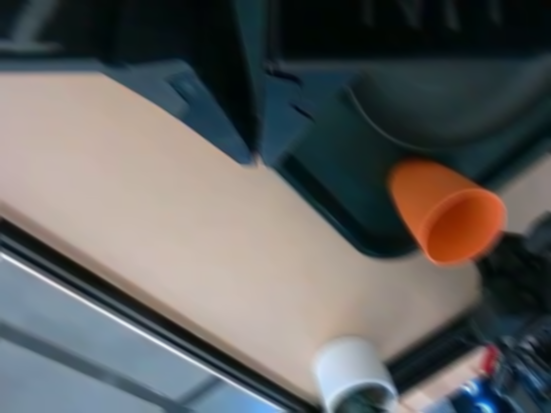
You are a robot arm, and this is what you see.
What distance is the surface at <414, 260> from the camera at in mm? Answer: Looks like 513 mm.
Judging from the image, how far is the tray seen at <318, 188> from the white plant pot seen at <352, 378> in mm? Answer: Around 289 mm, point to point.
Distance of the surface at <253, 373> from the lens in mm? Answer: 559 mm from the camera.
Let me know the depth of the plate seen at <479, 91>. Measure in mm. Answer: Roughly 374 mm.
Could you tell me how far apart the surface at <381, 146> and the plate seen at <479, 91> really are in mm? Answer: The distance is about 113 mm.
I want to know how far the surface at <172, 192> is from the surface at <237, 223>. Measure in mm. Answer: 80 mm
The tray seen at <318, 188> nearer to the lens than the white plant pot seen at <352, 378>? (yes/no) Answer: Yes
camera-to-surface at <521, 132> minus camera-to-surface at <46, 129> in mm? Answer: The gap is 95 mm.
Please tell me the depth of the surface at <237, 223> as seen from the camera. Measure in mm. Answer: 419 mm from the camera.
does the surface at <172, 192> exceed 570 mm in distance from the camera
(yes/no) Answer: No
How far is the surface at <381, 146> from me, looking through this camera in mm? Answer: 395 mm.
